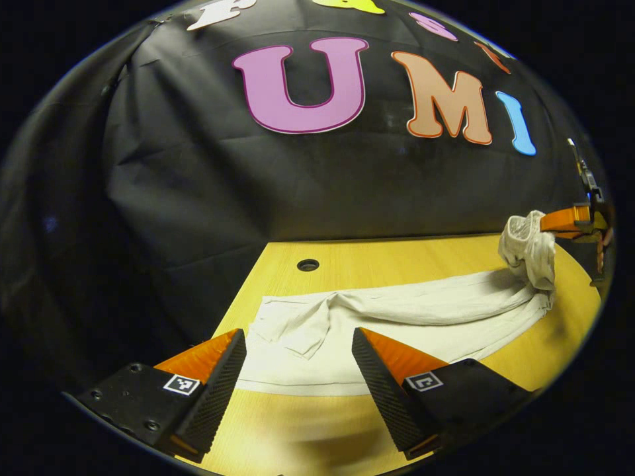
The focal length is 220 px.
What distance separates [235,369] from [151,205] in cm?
54.9

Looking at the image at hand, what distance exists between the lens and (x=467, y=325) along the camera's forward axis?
0.865ft

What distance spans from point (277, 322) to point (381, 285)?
23.1cm

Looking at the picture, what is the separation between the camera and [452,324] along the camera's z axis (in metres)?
0.278

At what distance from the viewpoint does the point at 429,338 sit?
0.862ft

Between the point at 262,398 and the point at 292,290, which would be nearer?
the point at 262,398

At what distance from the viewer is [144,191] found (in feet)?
1.340

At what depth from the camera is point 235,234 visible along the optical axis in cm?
56.3

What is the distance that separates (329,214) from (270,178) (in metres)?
0.186

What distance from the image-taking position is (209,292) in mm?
594

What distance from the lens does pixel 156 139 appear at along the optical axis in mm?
361

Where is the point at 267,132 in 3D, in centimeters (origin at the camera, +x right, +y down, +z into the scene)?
(-10.9, -27.7, 42.2)

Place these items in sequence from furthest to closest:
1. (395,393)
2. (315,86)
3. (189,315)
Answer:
(189,315) > (315,86) > (395,393)

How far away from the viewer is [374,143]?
1.450 ft

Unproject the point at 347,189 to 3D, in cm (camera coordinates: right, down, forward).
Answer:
(7.7, -13.8, 51.4)

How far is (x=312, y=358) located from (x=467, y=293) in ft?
1.083

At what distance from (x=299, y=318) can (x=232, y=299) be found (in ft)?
1.386

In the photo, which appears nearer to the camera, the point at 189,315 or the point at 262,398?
the point at 262,398

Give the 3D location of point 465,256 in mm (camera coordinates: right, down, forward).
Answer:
(415, 55, 482)

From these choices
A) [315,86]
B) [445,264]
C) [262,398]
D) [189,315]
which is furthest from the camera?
[189,315]

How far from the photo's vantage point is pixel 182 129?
37.5 centimetres

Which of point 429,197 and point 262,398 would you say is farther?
point 429,197

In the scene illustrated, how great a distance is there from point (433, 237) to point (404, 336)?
429 mm
